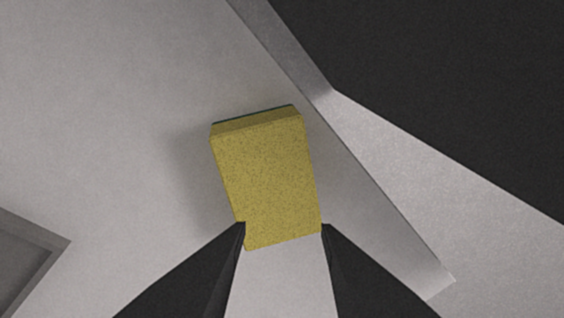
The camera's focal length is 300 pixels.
Which way must you shift to be aligned with point <256, 184>: left or right?
=> Left.
What horizontal-and-vertical displacement aligns the gripper with the sponge in centimetres?
=> Left 1.3 centimeters / up 0.2 centimeters.
Report fingertip-to-point <53, 223> range. Answer in centimetres.
=> 23.0 centimeters.
How far does the arm still need to advance before the fingertips are even with the sponge in centimetres?
=> 8.7 centimeters.
